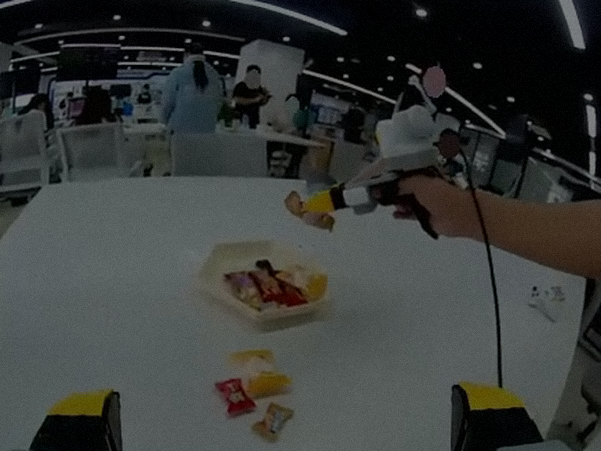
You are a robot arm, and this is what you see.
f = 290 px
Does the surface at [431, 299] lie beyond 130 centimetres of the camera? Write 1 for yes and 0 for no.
0
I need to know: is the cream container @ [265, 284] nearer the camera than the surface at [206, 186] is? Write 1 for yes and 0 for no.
1
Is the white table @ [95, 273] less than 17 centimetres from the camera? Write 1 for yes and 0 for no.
0
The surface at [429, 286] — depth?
~58.8 centimetres
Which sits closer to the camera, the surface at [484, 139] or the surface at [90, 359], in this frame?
the surface at [90, 359]
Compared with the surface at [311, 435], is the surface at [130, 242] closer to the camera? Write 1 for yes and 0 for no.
0
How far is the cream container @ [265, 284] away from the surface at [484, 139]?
~648.9 centimetres
